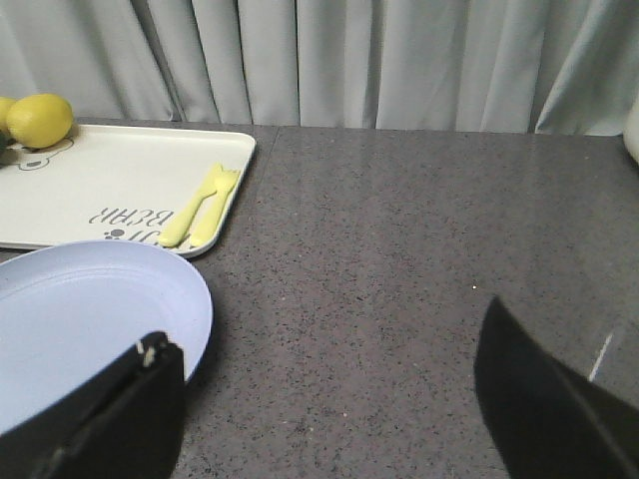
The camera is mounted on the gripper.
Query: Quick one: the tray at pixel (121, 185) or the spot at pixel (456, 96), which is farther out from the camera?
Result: the spot at pixel (456, 96)
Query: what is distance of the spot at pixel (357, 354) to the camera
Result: 0.39 m
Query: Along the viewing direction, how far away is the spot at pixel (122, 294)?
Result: 0.43 m
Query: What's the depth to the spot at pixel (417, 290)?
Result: 0.44 m
